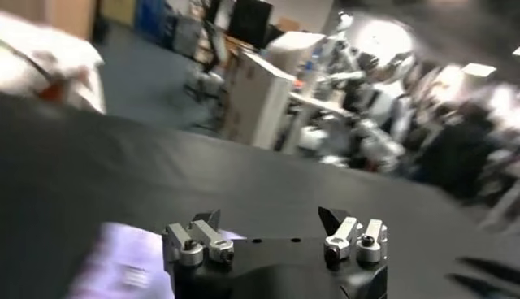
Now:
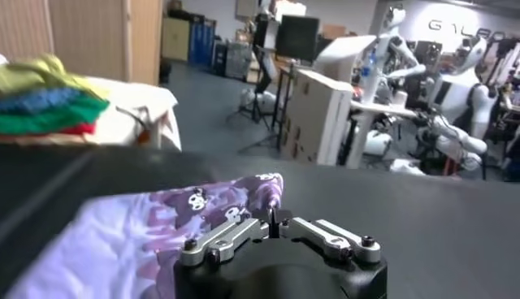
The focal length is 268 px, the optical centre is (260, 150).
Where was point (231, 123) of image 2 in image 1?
[173, 100]
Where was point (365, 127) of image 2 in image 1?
[302, 121]
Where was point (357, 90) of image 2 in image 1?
[298, 82]
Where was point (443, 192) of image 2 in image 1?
[355, 184]
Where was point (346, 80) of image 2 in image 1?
[291, 74]
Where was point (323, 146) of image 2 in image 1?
[259, 133]
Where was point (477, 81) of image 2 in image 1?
[400, 93]
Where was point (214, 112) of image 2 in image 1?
[153, 85]
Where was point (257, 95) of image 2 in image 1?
[203, 75]
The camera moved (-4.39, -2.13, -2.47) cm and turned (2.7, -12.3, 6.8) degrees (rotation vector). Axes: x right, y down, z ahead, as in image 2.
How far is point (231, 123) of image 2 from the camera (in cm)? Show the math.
In image 1: (173, 100)
Lens distortion: small
With the camera's turn undone = (173, 100) rotated by (-2.7, 12.3, -6.8) degrees = (229, 122)
Shift in x = 229 − 231 = -2 px, too small to triangulate
Estimated depth ≈ 325.6 cm
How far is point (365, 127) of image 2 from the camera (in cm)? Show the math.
In image 1: (302, 121)
Lens distortion: small
With the camera's turn undone = (302, 121) rotated by (-2.7, 12.3, -6.8) degrees = (360, 124)
Shift in x = 360 − 365 = -5 px, too small to triangulate
Estimated depth ≈ 158.0 cm
